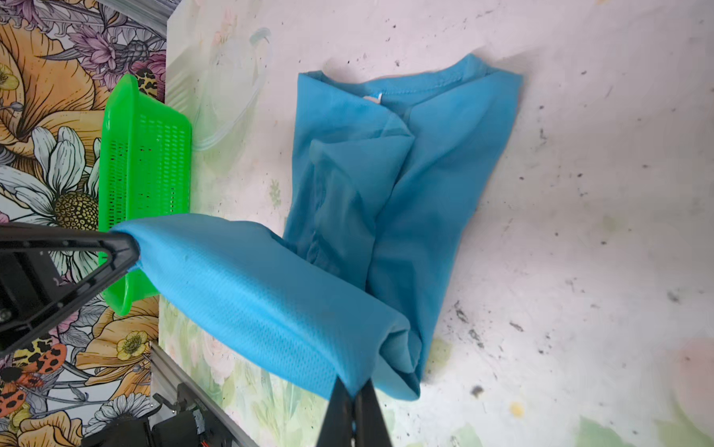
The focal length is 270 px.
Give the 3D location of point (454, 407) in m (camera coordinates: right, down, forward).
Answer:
(0.069, 0.122, 0.187)

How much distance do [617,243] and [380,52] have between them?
21.2cm

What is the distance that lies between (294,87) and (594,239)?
11.98 inches

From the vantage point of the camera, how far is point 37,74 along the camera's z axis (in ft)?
1.66

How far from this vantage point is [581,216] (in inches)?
5.88

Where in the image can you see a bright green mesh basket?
(144, 178)

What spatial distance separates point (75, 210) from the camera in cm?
54.2

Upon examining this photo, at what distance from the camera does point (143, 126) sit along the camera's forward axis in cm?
42.8

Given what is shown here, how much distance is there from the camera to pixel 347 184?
209mm

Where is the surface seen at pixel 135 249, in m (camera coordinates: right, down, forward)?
(-0.137, 0.015, 0.163)

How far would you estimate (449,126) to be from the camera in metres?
0.18

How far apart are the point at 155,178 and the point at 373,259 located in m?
0.43

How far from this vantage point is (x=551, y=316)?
0.15 m

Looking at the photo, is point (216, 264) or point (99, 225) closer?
point (216, 264)

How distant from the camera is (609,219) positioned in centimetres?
14.2

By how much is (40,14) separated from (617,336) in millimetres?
922

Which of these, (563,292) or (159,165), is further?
(159,165)

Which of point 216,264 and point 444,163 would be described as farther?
point 444,163
